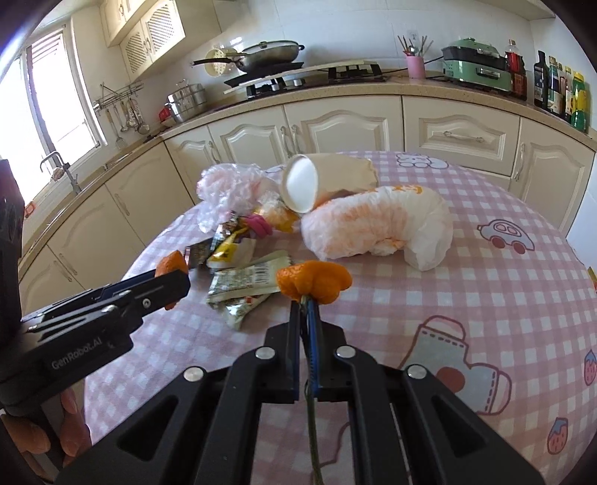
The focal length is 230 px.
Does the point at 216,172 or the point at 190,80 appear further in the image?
the point at 190,80

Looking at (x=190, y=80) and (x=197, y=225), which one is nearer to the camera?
(x=197, y=225)

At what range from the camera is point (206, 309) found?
0.185 metres

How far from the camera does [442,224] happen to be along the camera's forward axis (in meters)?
0.153

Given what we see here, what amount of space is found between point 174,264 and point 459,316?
202 millimetres

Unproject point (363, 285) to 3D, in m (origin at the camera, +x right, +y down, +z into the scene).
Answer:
(0.048, 0.027, 0.170)

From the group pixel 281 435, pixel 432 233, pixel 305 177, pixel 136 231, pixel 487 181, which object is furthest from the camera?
pixel 136 231

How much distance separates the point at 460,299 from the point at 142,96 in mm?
2148

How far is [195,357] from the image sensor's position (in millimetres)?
152

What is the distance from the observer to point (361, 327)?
14.6cm

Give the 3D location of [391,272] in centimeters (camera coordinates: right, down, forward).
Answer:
(7.1, 1.8, 17.1)

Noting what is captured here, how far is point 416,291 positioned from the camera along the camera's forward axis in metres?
0.153

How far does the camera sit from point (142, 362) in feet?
0.499

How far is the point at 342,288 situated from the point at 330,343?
37 millimetres

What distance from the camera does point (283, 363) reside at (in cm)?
7.6

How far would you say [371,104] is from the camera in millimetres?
588

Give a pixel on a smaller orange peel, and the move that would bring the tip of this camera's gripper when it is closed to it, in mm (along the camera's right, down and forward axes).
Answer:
(315, 282), offset (6, -20, -16)

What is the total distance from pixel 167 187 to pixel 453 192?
1.375m
